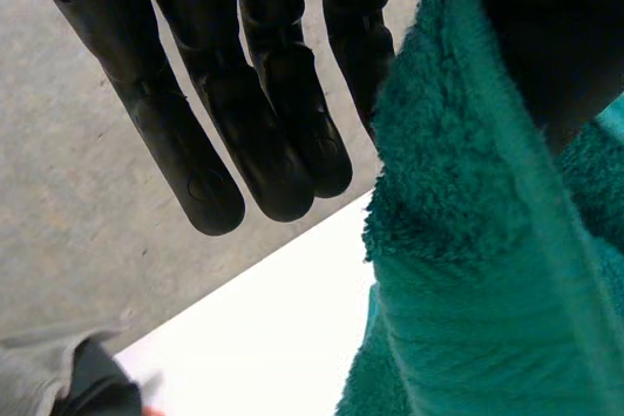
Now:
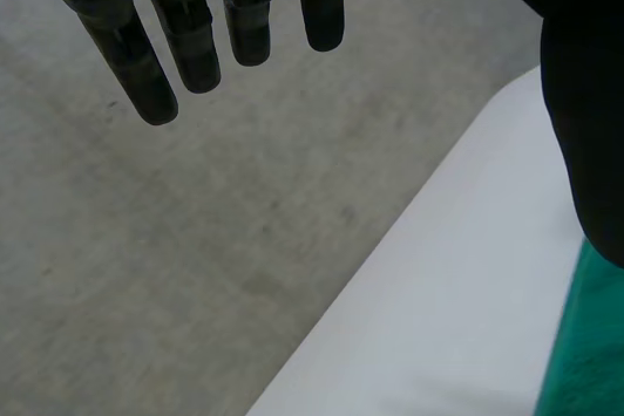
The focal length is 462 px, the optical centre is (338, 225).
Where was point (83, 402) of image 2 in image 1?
[103, 211]
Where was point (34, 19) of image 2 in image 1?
out of view
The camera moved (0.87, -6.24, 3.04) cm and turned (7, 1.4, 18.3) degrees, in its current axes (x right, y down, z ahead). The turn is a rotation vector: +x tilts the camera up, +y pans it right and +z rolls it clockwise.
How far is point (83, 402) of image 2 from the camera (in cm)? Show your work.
Match in image 1: (103, 211)
Lens distortion: small
With the camera's turn undone = (103, 211) rotated by (-7, -1.4, -18.3) degrees = (102, 345)
Parallax in y = 345 - 402 = -57 px
Pixels from centre = 345 - 225 = 120 px
Depth = (focal length * move down - pixels from centre * move ahead) / parallax = (462 * (-6.24) - 120 * 3.04) / (-57) = (-2882.88 - 364.8) / (-57) = -3247.68 / (-57) = 57.0 cm
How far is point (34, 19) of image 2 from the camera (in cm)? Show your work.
Match in image 1: out of view, so can't triangulate
Depth ≈ 60.6 cm
